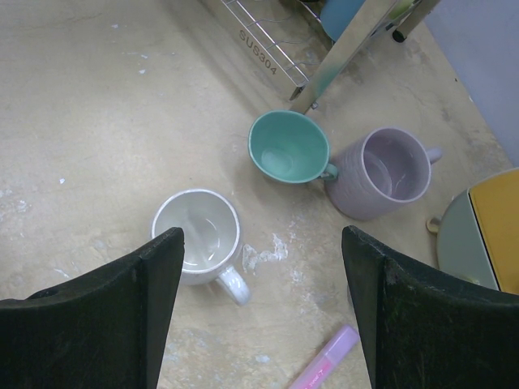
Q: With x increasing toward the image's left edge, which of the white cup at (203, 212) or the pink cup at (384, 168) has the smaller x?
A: the pink cup
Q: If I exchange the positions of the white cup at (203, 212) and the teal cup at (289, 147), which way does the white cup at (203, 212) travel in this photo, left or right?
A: right
